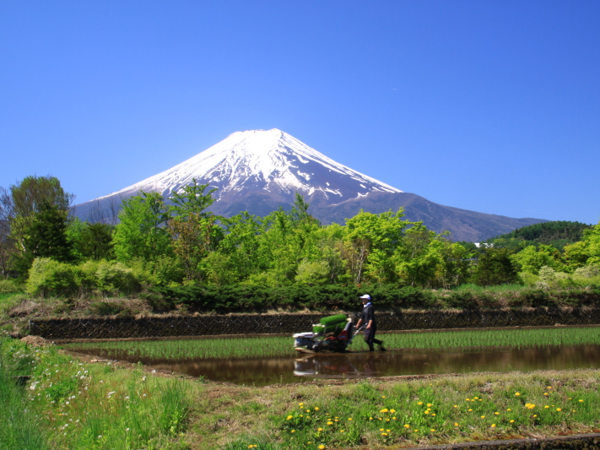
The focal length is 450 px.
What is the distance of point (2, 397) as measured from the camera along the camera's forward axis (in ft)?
23.5

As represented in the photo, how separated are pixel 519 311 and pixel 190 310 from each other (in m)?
16.0

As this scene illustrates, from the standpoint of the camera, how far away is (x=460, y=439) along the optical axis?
6.03m

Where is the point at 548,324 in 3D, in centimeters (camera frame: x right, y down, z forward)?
(1246, 501, 2212)

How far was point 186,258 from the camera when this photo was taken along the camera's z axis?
31.2m

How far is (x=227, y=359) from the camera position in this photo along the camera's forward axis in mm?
13441

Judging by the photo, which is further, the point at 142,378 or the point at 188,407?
the point at 142,378

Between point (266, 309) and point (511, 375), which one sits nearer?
point (511, 375)

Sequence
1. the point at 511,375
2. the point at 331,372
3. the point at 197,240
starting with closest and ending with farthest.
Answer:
the point at 511,375
the point at 331,372
the point at 197,240

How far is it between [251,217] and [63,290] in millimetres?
18978

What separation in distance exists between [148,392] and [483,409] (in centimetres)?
544

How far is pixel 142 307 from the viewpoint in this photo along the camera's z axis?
20.4m

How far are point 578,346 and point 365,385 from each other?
11121 mm

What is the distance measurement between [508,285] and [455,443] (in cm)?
2325

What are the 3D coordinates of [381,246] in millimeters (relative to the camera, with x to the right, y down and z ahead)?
(6519, 1687, 35437)

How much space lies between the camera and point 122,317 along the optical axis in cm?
1964

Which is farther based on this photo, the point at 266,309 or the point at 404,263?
the point at 404,263

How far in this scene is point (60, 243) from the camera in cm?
3108

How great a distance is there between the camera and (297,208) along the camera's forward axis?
7055 cm

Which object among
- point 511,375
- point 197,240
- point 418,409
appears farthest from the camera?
point 197,240

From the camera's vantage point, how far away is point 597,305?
22837 millimetres

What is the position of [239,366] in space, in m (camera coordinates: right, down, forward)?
(-1.63, 3.82, 12.10)

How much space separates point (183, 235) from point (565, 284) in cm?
2406
